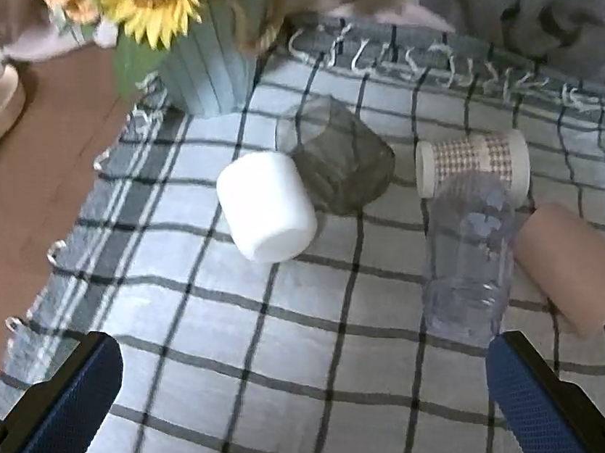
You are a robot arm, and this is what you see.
Q: To push the pink cup at column 576, row 268 closer to the white cup at column 268, row 206, which way in the camera image should the gripper shove it, left or right?
A: left
Q: Gust hitting the patterned paper cup at column 471, row 164 on its outward-facing side: would it move right or left in the photo?
A: left
